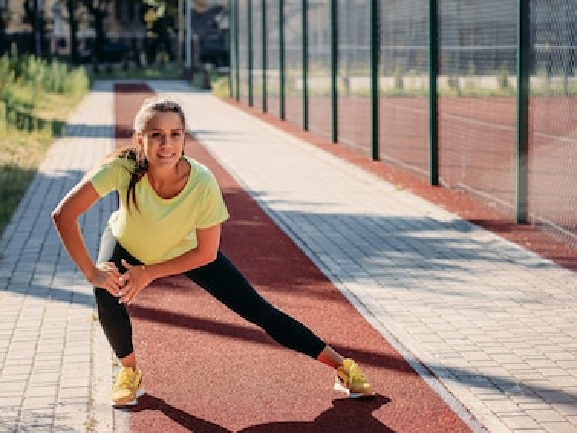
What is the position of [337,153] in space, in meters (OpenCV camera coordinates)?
(0.76, -0.98, 19.54)

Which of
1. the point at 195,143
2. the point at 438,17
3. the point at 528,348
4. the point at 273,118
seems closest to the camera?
the point at 528,348

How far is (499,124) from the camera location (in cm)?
1214

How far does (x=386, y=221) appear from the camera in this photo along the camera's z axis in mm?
12183

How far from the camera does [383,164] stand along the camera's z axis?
17501 millimetres

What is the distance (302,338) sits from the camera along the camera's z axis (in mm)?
6170

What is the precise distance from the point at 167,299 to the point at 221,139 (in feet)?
47.0

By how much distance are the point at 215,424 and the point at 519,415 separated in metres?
1.42

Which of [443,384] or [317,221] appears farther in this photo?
[317,221]

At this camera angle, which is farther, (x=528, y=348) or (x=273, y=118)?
(x=273, y=118)

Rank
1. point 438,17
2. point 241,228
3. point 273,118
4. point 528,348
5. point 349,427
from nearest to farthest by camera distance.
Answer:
point 349,427 → point 528,348 → point 241,228 → point 438,17 → point 273,118

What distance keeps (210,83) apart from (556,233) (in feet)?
129

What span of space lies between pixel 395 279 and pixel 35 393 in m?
3.57

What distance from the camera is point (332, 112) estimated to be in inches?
840

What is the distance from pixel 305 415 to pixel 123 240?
120 centimetres

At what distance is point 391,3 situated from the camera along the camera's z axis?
16487 millimetres

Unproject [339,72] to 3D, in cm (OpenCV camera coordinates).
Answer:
(83, -237, 2067)

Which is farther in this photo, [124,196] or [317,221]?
[317,221]

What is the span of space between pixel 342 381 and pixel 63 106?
1049 inches

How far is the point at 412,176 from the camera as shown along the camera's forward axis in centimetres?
1579

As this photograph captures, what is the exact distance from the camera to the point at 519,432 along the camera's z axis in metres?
5.58

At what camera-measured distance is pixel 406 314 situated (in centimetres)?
805

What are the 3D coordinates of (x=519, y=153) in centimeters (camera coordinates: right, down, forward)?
(209, -57, 1126)
